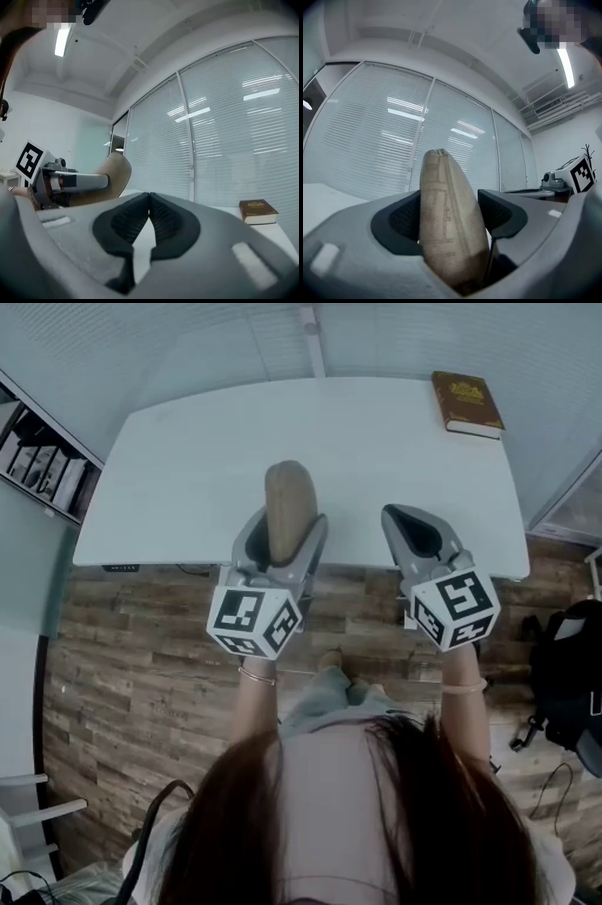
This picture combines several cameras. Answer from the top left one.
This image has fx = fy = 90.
(1) What is the distance between the camera and pixel x=105, y=149?
Solution: 2.14 m
(2) What distance separates pixel x=136, y=145 from the camera?
Solution: 1.28 m
(3) Does pixel x=161, y=177 appear closer to the camera than the case at x=115, y=176 in this picture?
Solution: No
(4) How far away from the viewer does pixel x=140, y=107 sit?
Solution: 1.45 m
(5) What's the depth of pixel x=103, y=90 in this frame?
Solution: 2.29 m
(6) How far off is pixel x=87, y=121 from whoever took this picture?
Solution: 1.90 m
